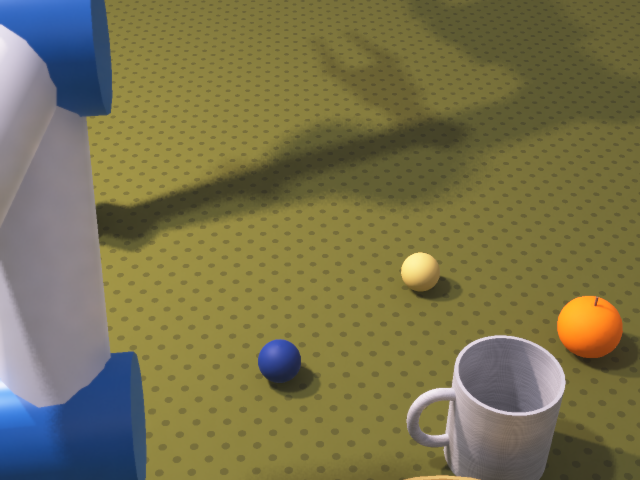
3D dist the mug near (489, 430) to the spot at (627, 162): 55.8 centimetres
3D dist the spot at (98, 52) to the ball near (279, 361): 39.8 centimetres
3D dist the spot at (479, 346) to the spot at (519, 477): 10.9 centimetres
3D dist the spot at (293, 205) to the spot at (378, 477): 39.3 centimetres
